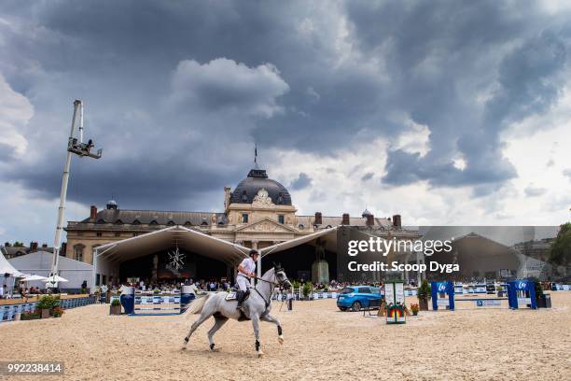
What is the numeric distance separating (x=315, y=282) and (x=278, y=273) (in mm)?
52565

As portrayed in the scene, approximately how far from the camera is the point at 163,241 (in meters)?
53.8

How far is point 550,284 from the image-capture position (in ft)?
145

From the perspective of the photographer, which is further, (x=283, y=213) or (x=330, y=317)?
(x=283, y=213)

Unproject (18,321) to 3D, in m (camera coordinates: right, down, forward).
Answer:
(-11.42, 5.60, 19.25)

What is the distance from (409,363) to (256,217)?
2470 inches

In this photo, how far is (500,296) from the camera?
26969 millimetres

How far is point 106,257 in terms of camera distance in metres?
48.6

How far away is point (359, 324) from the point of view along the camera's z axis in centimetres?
1611

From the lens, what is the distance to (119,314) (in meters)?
22.6

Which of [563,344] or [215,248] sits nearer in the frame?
[563,344]

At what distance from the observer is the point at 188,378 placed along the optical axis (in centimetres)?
723

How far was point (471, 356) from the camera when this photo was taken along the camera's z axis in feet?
28.5

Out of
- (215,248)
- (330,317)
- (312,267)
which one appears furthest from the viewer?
(312,267)

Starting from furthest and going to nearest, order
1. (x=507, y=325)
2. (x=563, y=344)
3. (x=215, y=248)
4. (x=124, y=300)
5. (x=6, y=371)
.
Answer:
(x=215, y=248)
(x=124, y=300)
(x=507, y=325)
(x=563, y=344)
(x=6, y=371)

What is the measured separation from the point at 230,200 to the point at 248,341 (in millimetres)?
61526

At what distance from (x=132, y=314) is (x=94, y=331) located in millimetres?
7805

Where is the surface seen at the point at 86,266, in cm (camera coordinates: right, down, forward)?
(-1984, 757, 4488)

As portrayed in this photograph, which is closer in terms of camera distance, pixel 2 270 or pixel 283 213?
pixel 2 270

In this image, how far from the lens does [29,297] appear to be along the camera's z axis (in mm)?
28078

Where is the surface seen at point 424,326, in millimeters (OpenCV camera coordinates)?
(4531, 4409, 14633)

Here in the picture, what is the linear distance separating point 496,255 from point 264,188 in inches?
1408

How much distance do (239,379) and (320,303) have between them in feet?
81.2
